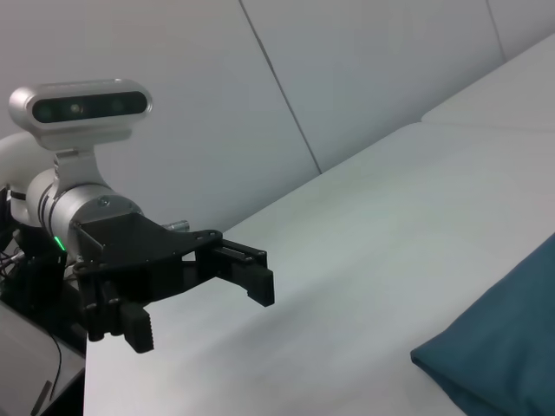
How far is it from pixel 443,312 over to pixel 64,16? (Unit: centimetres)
63.0 centimetres
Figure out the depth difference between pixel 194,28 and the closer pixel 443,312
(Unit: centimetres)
37.2 centimetres
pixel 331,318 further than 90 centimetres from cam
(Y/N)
N
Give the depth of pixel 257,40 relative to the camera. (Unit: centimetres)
81.5 centimetres
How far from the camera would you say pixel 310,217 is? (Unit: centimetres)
71.5 centimetres
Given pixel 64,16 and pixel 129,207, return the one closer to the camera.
Pixel 129,207
